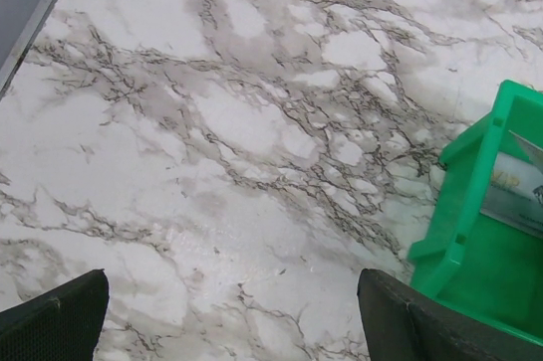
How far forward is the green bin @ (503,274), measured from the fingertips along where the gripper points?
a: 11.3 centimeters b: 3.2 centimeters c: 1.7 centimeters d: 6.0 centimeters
a
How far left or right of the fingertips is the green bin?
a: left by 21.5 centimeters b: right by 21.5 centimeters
b
